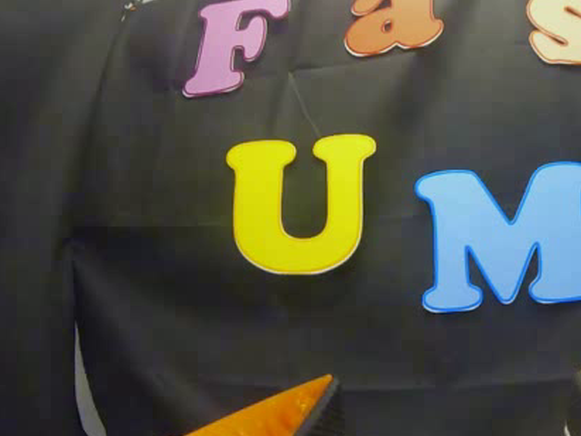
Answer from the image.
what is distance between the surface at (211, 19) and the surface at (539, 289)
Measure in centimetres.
116.0 centimetres.

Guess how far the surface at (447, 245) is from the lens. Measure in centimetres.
84.5 centimetres.

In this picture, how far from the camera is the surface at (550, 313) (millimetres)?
745 millimetres.

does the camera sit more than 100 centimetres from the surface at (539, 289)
No.

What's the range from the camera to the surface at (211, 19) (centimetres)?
121.5 centimetres.

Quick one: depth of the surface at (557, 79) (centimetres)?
81.5 centimetres.

